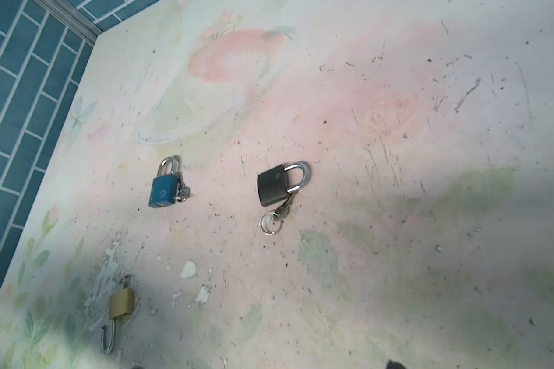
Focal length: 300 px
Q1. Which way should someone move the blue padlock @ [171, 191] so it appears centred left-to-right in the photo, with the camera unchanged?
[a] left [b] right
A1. b

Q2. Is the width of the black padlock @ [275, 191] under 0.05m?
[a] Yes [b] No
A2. a

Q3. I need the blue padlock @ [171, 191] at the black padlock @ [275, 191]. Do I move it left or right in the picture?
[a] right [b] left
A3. a

